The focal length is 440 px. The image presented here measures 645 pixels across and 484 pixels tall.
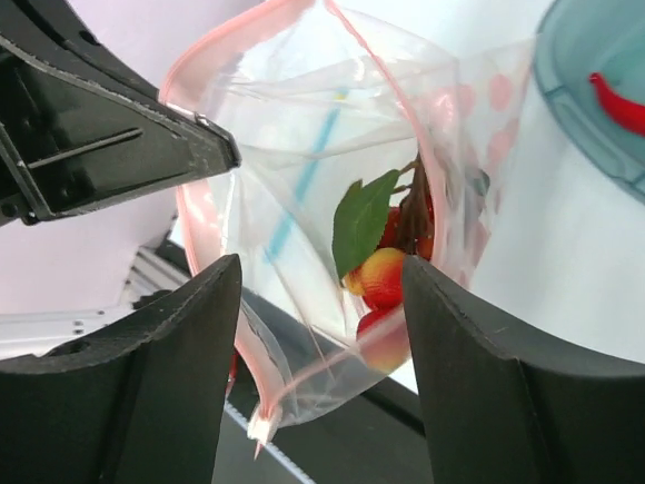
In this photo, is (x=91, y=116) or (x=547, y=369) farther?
(x=91, y=116)

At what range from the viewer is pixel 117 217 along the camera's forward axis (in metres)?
0.743

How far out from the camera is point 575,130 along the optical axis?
389mm

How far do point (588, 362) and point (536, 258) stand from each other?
0.392m

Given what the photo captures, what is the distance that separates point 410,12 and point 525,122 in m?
0.252

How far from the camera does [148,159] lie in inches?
7.20

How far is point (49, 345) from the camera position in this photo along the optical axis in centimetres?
46.0

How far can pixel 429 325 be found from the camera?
0.120 m

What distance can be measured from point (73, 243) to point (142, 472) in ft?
2.406

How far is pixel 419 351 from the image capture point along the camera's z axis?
0.129m

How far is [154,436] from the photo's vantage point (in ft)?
0.271

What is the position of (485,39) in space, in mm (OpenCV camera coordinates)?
(201, -250, 517)

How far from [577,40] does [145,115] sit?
0.413m

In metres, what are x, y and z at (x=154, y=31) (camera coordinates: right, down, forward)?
(-0.279, -0.351, 0.697)

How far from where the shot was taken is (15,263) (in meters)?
0.651

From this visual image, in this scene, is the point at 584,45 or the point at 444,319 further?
the point at 584,45

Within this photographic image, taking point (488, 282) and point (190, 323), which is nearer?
point (190, 323)

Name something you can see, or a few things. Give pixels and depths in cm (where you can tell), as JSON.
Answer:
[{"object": "bag", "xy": [325, 126]}, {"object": "red chili", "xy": [631, 104], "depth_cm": 37.8}, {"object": "tray", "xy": [581, 115], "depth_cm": 38.8}]
